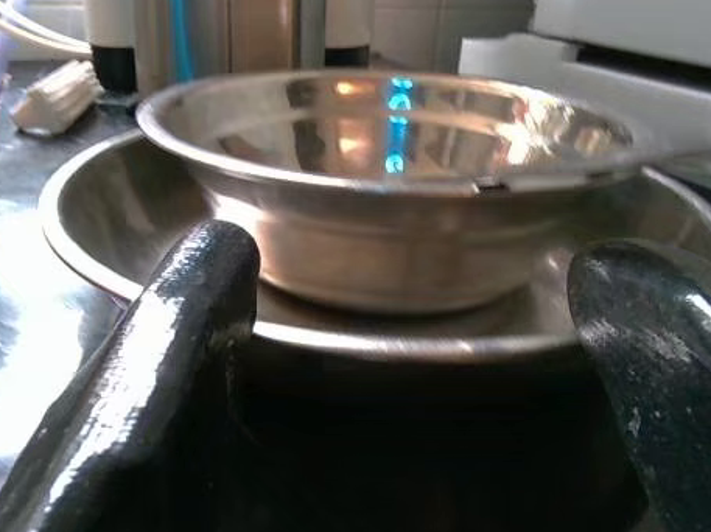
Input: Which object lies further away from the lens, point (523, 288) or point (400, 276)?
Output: Point (523, 288).
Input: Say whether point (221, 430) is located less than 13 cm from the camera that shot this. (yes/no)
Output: Yes.
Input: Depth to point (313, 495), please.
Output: 12.2 cm.
